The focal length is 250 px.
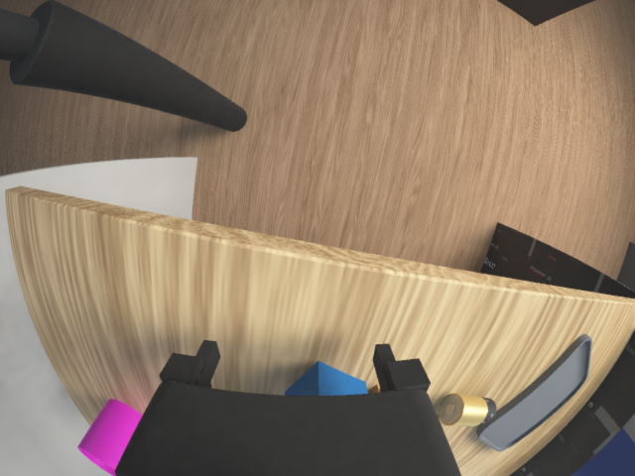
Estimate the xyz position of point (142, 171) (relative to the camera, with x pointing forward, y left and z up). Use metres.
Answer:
(0.499, 0.422, 0.161)

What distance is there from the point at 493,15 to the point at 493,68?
29.8 cm

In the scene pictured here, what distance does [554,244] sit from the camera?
0.90m

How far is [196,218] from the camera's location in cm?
85.7

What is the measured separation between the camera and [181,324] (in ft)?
0.54

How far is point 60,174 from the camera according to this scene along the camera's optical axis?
0.824 ft

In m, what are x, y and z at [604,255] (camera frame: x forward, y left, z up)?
(0.934, -1.972, -0.119)

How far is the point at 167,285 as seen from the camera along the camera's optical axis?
0.15 meters

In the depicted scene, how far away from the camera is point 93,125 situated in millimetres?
725

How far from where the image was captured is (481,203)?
84.6 centimetres

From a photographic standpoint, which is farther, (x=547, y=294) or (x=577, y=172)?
(x=577, y=172)

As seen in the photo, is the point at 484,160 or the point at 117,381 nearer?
the point at 117,381

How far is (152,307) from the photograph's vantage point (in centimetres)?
16.0

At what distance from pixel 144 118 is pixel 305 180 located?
2.224 ft

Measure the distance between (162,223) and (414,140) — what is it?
833mm

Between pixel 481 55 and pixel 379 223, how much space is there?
32.17 inches

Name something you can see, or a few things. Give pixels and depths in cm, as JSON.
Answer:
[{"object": "tray", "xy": [541, 399], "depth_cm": 21.8}, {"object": "battery", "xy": [466, 411], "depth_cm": 16.5}, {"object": "mug", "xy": [115, 428], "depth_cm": 16.9}]
